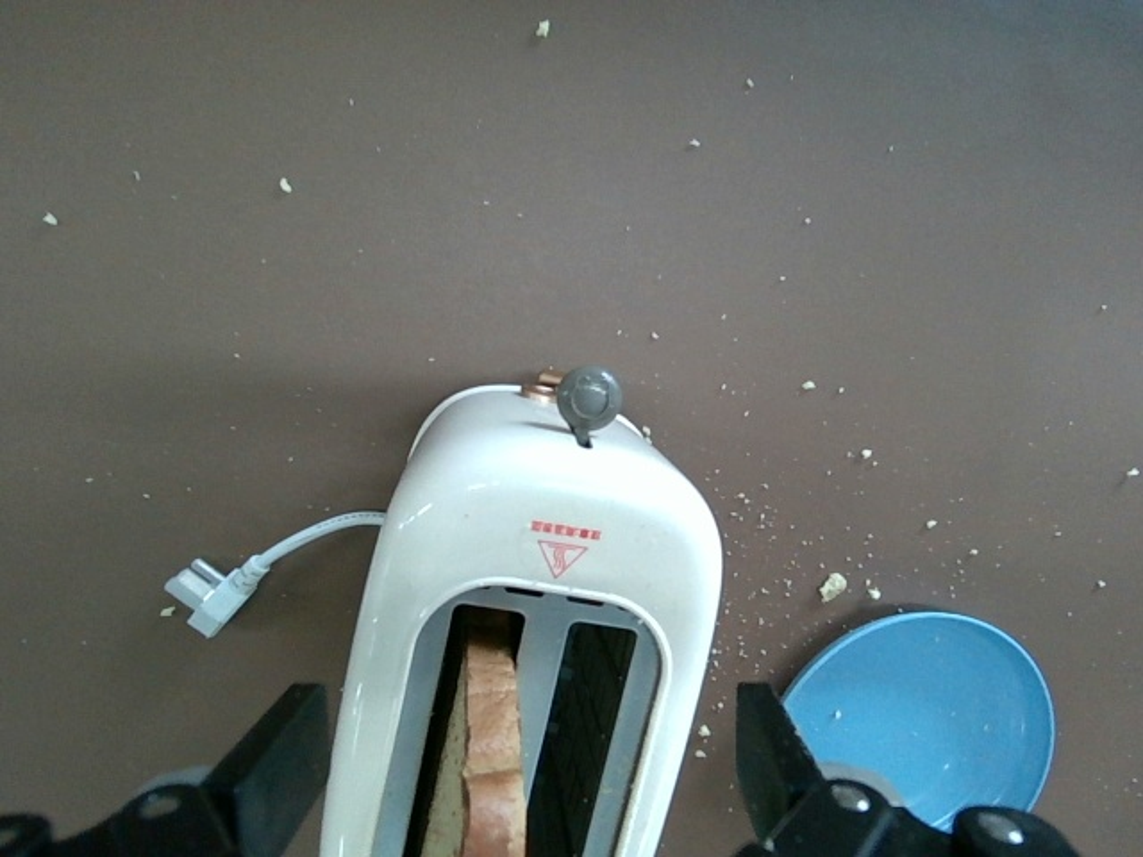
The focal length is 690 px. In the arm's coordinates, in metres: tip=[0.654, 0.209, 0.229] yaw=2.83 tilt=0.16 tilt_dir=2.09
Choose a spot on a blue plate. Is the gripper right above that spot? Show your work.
Blue plate: at (926, 700)
Where the gripper would land: (522, 579)
Gap right in the picture ≈ 0.263 m
Gap up in the picture ≈ -0.168 m
Picture right, in the arm's axes = (cos(yaw), sin(yaw)) = (cos(2.83), sin(2.83)) = (-0.952, 0.307)
Picture up, in the arm's axes = (-sin(yaw), cos(yaw)) = (-0.307, -0.952)
Move = gap right × picture right + gap up × picture up = 0.263 × (-0.952, 0.307) + (-0.168) × (-0.307, -0.952) = (-0.199, 0.241) m
New position = tip + move = (0.654, 0.209) + (-0.199, 0.241) = (0.455, 0.450) m
Distance to move = √((-0.199)² + 0.241²) = 0.313 m
Lined up (within 0.02 m)? 0.313 ≥ 0.02, so no
